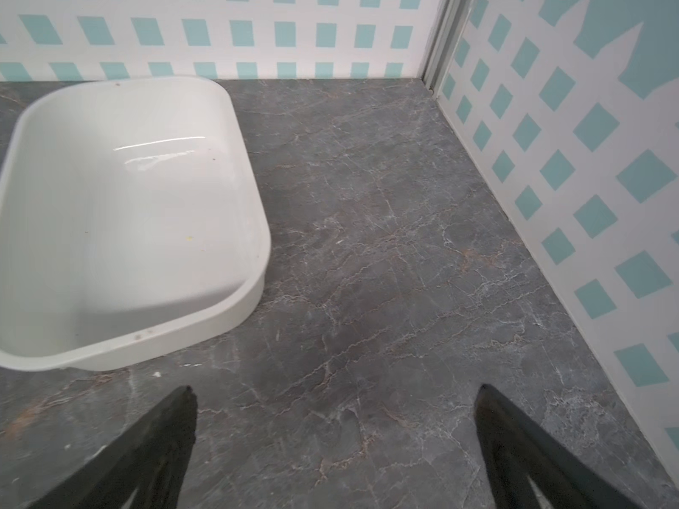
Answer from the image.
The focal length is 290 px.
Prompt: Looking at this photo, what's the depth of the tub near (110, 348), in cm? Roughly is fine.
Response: 15

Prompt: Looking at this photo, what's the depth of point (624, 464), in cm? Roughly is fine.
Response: 21

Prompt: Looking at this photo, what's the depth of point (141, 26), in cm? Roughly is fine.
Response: 36

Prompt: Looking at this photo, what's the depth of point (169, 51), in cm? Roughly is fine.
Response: 38

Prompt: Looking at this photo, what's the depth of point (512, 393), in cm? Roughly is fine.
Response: 23

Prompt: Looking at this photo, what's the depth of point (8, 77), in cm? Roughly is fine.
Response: 36

